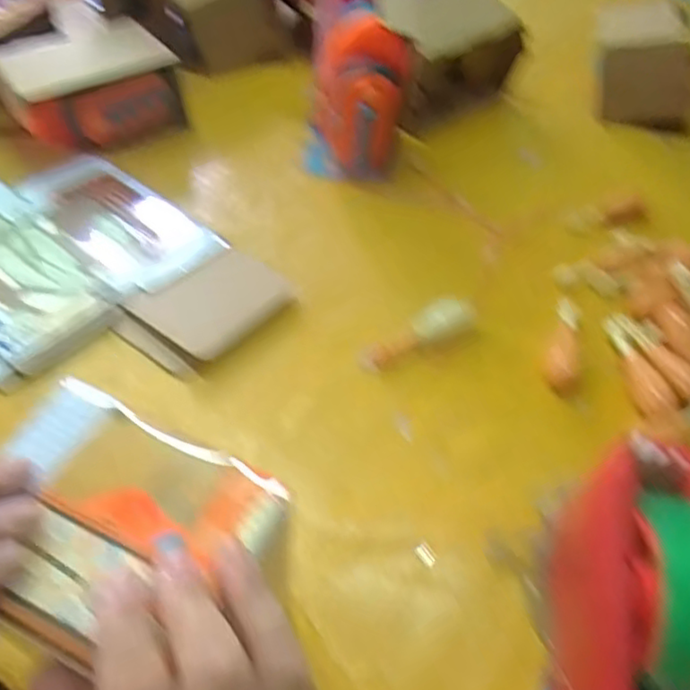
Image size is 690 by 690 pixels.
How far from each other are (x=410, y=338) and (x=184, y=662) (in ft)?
1.178

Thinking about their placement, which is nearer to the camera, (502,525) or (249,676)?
(249,676)

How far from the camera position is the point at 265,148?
69.8cm

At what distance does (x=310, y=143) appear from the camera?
0.696m

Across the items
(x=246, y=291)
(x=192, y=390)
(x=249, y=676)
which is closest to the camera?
(x=249, y=676)

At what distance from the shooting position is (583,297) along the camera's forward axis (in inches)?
22.72

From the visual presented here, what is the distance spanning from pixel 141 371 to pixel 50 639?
11.37 inches

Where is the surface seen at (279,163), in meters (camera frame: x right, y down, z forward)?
(-0.069, -0.190, 0.685)

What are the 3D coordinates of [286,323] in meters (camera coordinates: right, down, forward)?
(-0.048, -0.017, 0.540)

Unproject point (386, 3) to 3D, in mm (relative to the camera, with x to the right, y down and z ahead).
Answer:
(38, -312, 598)

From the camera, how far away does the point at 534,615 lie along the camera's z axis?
39.9 cm

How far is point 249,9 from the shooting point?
77.3cm

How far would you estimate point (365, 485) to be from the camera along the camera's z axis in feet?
1.515

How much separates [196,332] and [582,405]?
308 mm

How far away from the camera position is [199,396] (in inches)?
19.41

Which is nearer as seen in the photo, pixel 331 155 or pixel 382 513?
pixel 382 513

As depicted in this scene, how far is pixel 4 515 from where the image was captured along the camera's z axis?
0.812 ft

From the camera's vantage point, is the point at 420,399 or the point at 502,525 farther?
the point at 420,399

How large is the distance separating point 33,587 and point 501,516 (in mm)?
306

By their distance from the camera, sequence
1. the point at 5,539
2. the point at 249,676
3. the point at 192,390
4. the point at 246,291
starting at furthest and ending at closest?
1. the point at 246,291
2. the point at 192,390
3. the point at 5,539
4. the point at 249,676

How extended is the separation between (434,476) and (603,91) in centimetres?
53.8

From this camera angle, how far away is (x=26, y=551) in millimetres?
245

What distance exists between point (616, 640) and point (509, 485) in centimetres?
14.0
